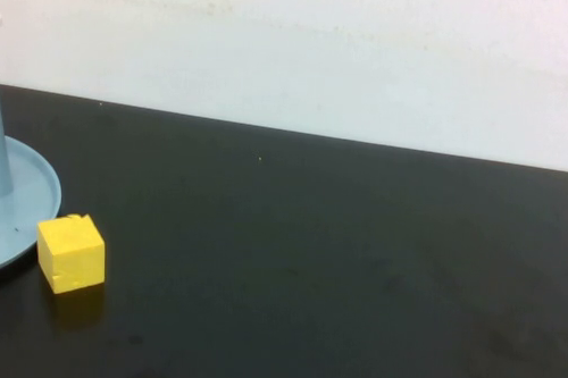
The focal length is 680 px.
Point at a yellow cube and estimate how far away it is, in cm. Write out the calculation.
Pixel: (72, 246)
Edge pixels: (62, 217), (80, 287)
Size in the image = √((80 − 62)² + (287 − 217)²) = 72 px
Real size ≈ 3.7 cm
Depth = focal length × real size / size in the image = 680 × 3.7 / 72 = 34.9 cm
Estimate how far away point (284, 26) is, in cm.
45.2
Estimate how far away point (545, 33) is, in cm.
44.5
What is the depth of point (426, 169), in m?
0.48
